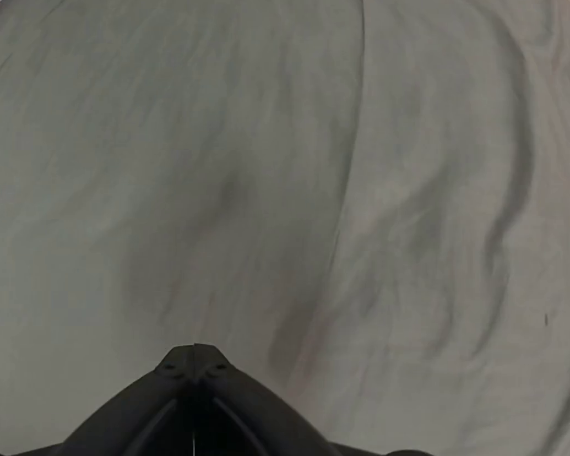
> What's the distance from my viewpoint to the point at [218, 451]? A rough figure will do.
Somewhere near 7 cm.
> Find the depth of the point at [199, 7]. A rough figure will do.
The depth is 25 cm.
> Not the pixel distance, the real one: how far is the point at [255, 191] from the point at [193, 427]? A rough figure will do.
Straight line: 12 cm.
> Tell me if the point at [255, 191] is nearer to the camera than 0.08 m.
No.
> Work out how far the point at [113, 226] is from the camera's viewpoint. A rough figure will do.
Estimated at 17 cm.
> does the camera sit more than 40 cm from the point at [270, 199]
No.
